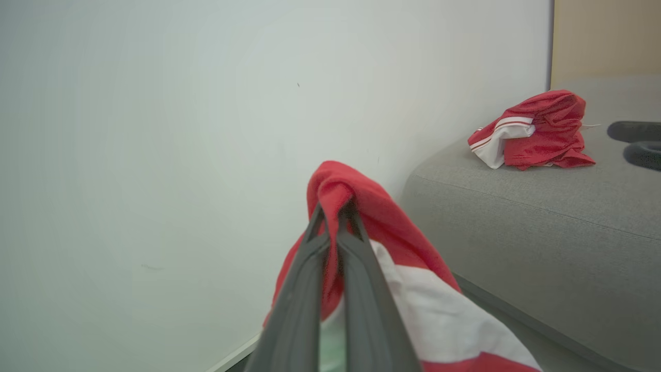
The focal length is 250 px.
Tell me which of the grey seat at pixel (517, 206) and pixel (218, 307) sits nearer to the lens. grey seat at pixel (517, 206)
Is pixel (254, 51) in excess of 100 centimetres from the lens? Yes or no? no
